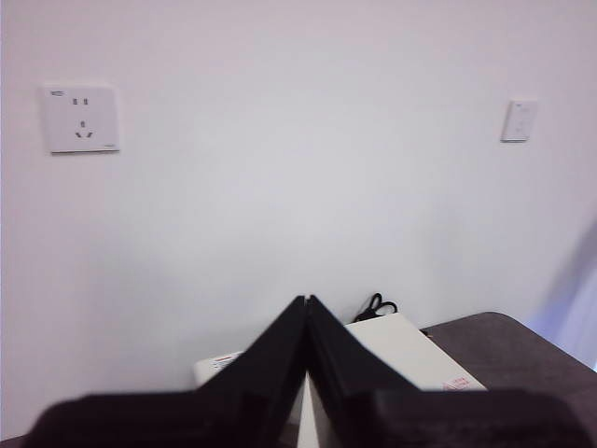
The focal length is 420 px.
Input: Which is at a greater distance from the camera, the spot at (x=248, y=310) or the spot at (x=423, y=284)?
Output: The spot at (x=423, y=284) is the farther one.
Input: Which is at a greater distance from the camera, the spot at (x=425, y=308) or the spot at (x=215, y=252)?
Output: The spot at (x=425, y=308) is the farther one.
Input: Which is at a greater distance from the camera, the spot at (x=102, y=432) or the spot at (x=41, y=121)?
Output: The spot at (x=41, y=121) is the farther one.
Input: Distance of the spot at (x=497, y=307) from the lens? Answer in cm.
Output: Around 118.6 centimeters.
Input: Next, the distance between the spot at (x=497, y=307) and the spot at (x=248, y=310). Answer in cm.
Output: About 74.1 centimeters apart.
